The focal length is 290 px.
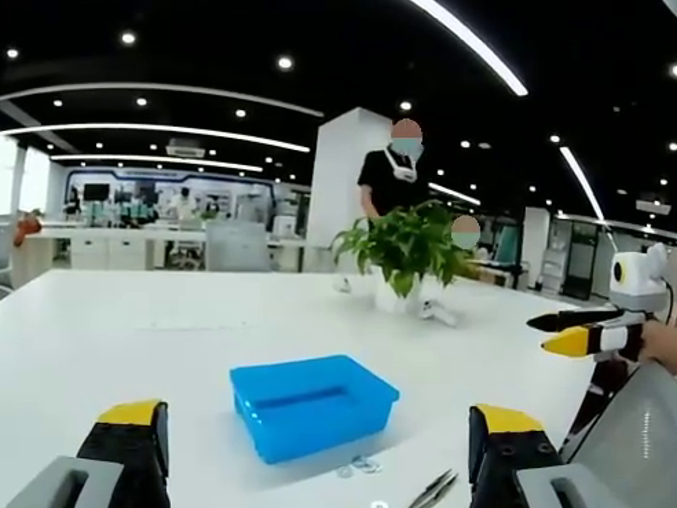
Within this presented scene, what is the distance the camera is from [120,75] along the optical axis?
86.63 inches

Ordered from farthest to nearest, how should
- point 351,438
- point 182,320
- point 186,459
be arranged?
point 182,320 > point 351,438 > point 186,459

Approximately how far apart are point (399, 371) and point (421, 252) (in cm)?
36.5

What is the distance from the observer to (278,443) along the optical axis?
222 mm

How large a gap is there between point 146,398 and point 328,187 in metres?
3.29

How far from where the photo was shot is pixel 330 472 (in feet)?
0.73

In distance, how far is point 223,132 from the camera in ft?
14.04

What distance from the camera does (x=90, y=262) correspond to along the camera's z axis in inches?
71.32

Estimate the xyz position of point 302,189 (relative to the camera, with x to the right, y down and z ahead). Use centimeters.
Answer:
(-64.9, -116.9, 513.4)

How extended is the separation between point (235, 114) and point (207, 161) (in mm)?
1267

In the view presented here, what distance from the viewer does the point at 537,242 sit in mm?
4466

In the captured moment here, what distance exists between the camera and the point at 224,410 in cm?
29.4

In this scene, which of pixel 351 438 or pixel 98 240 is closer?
pixel 351 438

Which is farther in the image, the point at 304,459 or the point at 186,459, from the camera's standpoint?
the point at 304,459

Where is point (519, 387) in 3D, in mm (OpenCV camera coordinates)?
(326, 231, 404)

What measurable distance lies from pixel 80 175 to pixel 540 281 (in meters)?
8.94

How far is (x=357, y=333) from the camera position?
628 millimetres

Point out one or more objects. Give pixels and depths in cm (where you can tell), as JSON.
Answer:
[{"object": "washers", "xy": [377, 505], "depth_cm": 18.2}, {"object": "tweezers", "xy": [416, 503], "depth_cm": 18.4}, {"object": "worktop", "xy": [58, 347]}, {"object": "blue container", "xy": [314, 399], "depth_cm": 34.7}]
